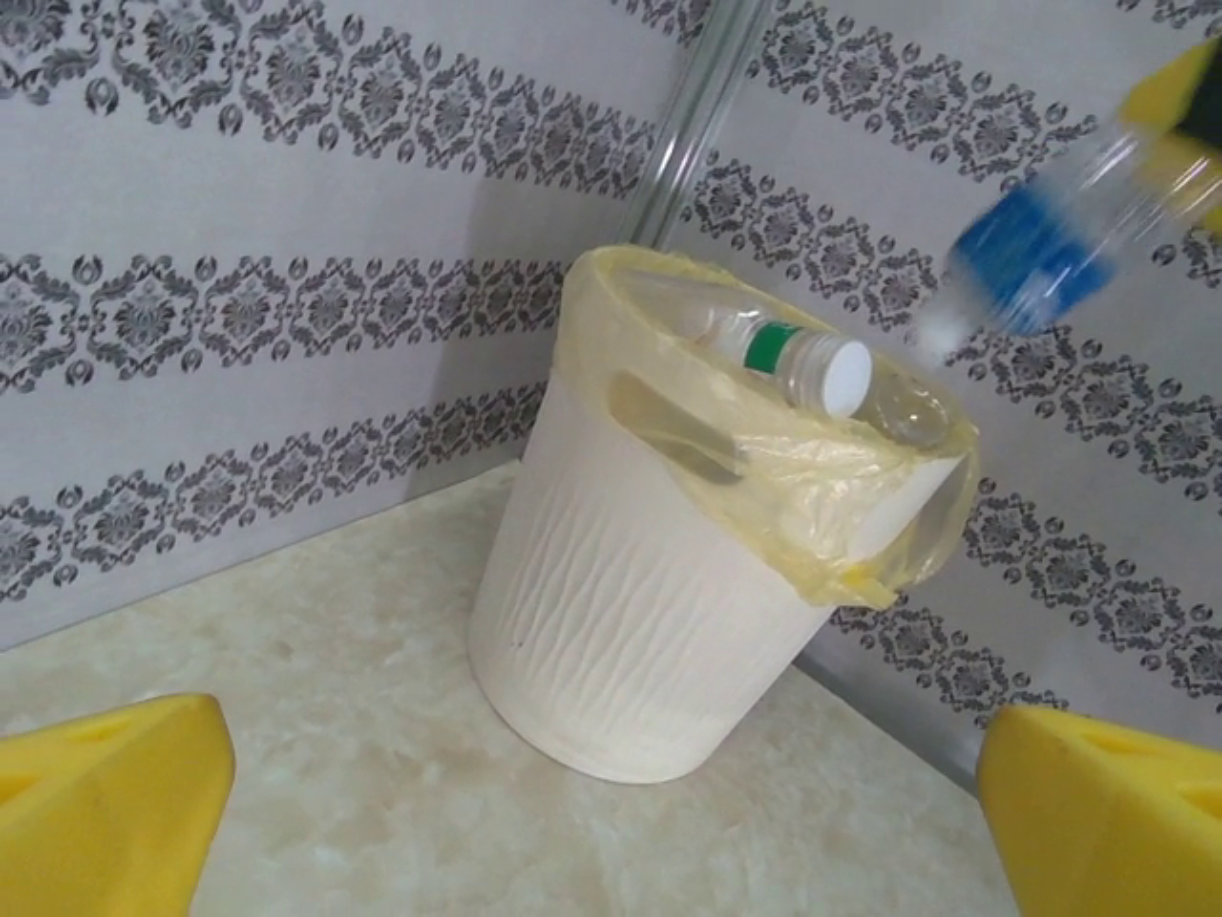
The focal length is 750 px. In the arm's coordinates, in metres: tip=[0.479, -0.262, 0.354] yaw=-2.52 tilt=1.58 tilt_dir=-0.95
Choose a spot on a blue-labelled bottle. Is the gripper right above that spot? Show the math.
Blue-labelled bottle: pixel (1047, 243)
Where the gripper would land: below the image
Error right in the image: about 0.190 m
Error up in the image: about 0.294 m
Image right, in the arm's axes = (cos(yaw), sin(yaw)) = (cos(-2.52), sin(-2.52)) = (-0.813, -0.582)
Image up, in the arm's axes = (-sin(yaw), cos(yaw)) = (0.582, -0.813)
Move = error right * image right + error up * image up = 0.190 * (-0.813, -0.582) + 0.294 * (0.582, -0.813) = (0.017, -0.350) m
New position = tip + move = (0.479, -0.262) + (0.017, -0.350) = (0.496, -0.612) m
Distance to move = sqrt(0.017^2 + (-0.350)^2) = 0.350 m
Lined up (within 0.02 m)? 0.350 >= 0.02, so no
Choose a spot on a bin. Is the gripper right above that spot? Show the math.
Bin: pixel (631, 612)
Where the gripper would land: below the image
Error right in the image: about 0.090 m
Error up in the image: about 0.289 m
Image right, in the arm's axes = (cos(yaw), sin(yaw)) = (cos(-2.52), sin(-2.52)) = (-0.813, -0.582)
Image up, in the arm's axes = (-sin(yaw), cos(yaw)) = (0.582, -0.813)
Move = error right * image right + error up * image up = 0.090 * (-0.813, -0.582) + 0.289 * (0.582, -0.813) = (0.095, -0.287) m
New position = tip + move = (0.479, -0.262) + (0.095, -0.287) = (0.574, -0.549) m
Distance to move = sqrt(0.095^2 + (-0.287)^2) = 0.302 m
Lined up (within 0.02 m)? 0.302 >= 0.02, so no
